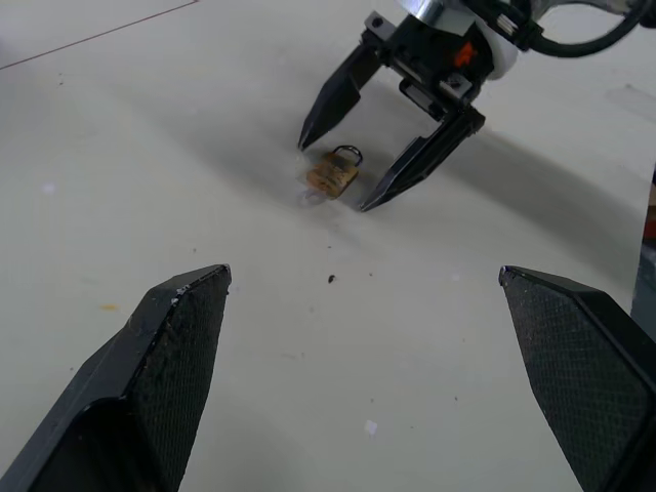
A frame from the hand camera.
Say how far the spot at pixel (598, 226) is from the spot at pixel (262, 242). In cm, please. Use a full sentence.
Taking depth into account, the spot at pixel (598, 226) and the spot at pixel (262, 242) are 20.9 centimetres apart.

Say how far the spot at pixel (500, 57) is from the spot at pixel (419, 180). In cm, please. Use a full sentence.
Taking depth into account, the spot at pixel (500, 57) and the spot at pixel (419, 180) are 7.3 centimetres apart.

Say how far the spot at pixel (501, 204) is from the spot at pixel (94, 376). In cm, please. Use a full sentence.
Taking depth into account, the spot at pixel (501, 204) and the spot at pixel (94, 376) are 23.2 centimetres apart.

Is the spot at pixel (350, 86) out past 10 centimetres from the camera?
yes

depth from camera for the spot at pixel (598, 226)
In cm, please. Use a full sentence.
The estimated depth of the spot at pixel (598, 226) from the camera is 25.1 centimetres.

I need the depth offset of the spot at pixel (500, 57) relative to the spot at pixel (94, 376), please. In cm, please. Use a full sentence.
In this image, the spot at pixel (500, 57) is behind the spot at pixel (94, 376) by roughly 14.4 centimetres.

